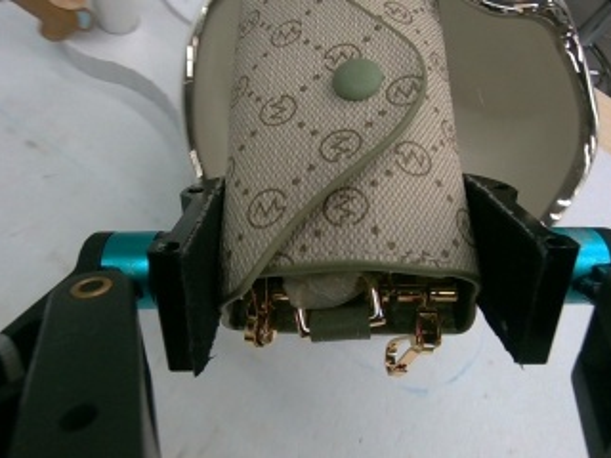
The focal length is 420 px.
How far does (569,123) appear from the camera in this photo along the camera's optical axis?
0.414 ft

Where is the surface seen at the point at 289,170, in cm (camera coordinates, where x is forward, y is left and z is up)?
(8.8, 0.3, 1.2)

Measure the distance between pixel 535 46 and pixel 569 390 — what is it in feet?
0.54

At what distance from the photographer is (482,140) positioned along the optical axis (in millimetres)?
165

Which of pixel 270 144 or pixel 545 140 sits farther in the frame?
pixel 545 140

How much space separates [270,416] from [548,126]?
5.92 inches

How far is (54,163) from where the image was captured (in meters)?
0.19

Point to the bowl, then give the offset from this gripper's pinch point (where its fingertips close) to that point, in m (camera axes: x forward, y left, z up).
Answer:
(518,105), offset (0.034, -0.066, 0.050)

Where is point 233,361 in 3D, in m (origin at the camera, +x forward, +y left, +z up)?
(0.177, 0.030, -0.056)

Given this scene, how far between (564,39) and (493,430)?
0.16 meters

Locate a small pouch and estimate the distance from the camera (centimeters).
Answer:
(340, 163), 8.5 centimeters

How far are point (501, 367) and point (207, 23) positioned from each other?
0.631 feet

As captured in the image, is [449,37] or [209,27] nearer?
[209,27]

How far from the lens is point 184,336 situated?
0.08 metres

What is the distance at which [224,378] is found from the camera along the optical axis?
0.17 meters

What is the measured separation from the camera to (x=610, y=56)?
4.092 ft

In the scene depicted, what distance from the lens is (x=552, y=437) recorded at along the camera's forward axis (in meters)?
0.19

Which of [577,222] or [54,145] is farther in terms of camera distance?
[577,222]

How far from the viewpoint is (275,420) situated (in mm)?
171
